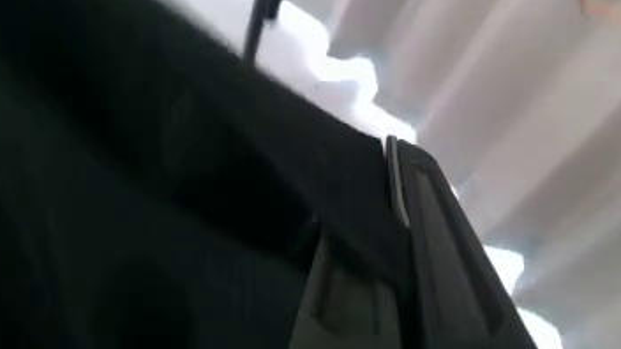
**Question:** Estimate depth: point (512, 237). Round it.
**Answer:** 52in.

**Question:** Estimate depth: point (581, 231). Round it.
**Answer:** 46in.

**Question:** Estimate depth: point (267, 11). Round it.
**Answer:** 35in.

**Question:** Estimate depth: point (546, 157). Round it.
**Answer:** 46in.

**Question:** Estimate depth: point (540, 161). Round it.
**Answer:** 47in.

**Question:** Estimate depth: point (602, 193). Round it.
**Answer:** 44in.

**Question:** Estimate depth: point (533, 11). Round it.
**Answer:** 42in.

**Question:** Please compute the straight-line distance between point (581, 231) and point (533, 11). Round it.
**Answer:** 18in.

